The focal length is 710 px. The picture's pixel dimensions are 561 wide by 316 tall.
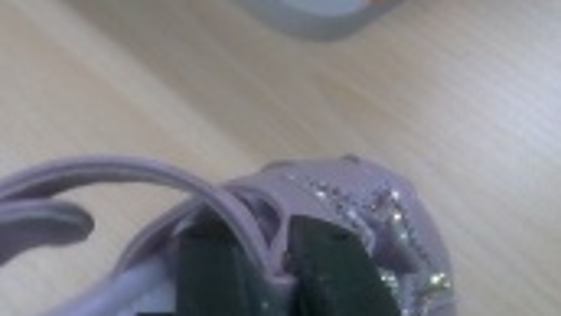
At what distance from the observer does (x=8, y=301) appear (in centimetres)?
16.9

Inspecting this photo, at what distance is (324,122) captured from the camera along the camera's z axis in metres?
0.246

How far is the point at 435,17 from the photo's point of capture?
0.308 metres

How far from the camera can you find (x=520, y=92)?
0.942 feet

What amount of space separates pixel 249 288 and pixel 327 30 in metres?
0.190

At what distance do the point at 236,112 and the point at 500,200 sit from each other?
9.1 cm

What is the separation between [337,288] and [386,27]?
218 millimetres

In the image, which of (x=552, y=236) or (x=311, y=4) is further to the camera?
(x=311, y=4)

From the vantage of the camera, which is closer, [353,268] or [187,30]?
[353,268]

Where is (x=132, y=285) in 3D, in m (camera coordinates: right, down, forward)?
(-0.035, 0.030, 0.164)

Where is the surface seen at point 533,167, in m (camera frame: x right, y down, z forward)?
(0.086, 0.004, 0.258)

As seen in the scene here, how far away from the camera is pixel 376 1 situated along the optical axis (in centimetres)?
28.6

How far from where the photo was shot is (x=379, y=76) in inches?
10.67

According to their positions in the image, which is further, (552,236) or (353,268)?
(552,236)

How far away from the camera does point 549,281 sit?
0.733ft

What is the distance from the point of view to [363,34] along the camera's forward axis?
0.287 metres
